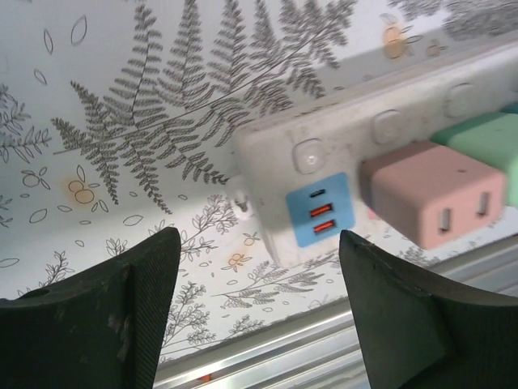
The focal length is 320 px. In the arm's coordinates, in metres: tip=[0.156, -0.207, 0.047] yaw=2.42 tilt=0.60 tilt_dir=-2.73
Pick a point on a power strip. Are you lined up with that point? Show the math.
Power strip: pixel (388, 137)
Spot straight below the gripper: (242, 209)
Gap right in the picture ≈ 0.069 m
Gap up in the picture ≈ 0.042 m
Picture right, in the arm's axes = (cos(yaw), sin(yaw)) = (cos(2.42), sin(2.42)) = (-0.751, 0.661)
Picture up, in the arm's axes = (-sin(yaw), cos(yaw)) = (-0.661, -0.751)
Move = gap right · picture right + gap up · picture up = 0.069 · (-0.751, 0.661) + 0.042 · (-0.661, -0.751) = (-0.080, 0.014) m
Target = tip + move = (0.156, -0.207) + (-0.080, 0.014) = (0.076, -0.193) m
Length of the move = √((-0.080)² + 0.014²) = 0.081 m
Lined up (within 0.02 m)? 0.081 ≥ 0.02, so no
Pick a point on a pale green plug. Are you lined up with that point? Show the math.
Pale green plug: pixel (486, 146)
Spot straight below the gripper: (242, 209)
Gap right in the picture ≈ 0.094 m
Gap up in the picture ≈ 0.041 m
Picture right, in the arm's axes = (cos(yaw), sin(yaw)) = (cos(2.42), sin(2.42)) = (-0.751, 0.661)
Picture up, in the arm's axes = (-sin(yaw), cos(yaw)) = (-0.661, -0.751)
Move = gap right · picture right + gap up · picture up = 0.094 · (-0.751, 0.661) + 0.041 · (-0.661, -0.751) = (-0.098, 0.031) m
Target = tip + move = (0.156, -0.207) + (-0.098, 0.031) = (0.058, -0.176) m
Length of the move = √((-0.098)² + 0.031²) = 0.103 m
Lined up (within 0.02 m)? 0.103 ≥ 0.02, so no
